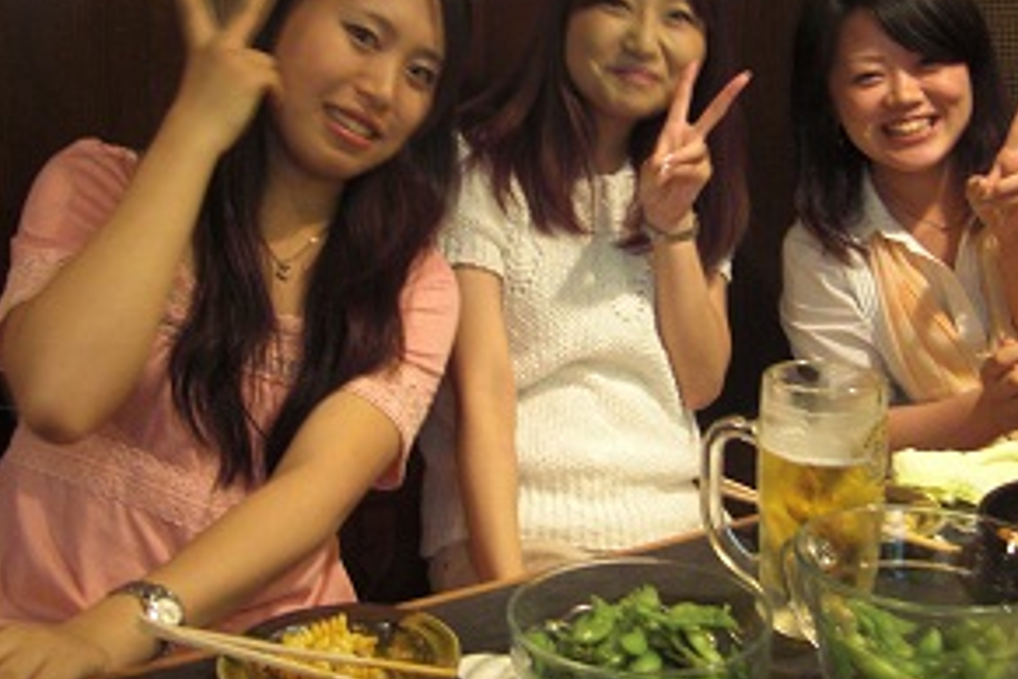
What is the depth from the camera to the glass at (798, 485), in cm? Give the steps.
Edges: (793, 360), (793, 636)
Actual size parallel to the image plane ~ 18.5 cm
Apparent size = 636 - 360 = 276 px
Focal length ~ 1240 px
Depth = focal length * actual size / apparent size = 1240 * 18.5 / 276 = 83.1 cm
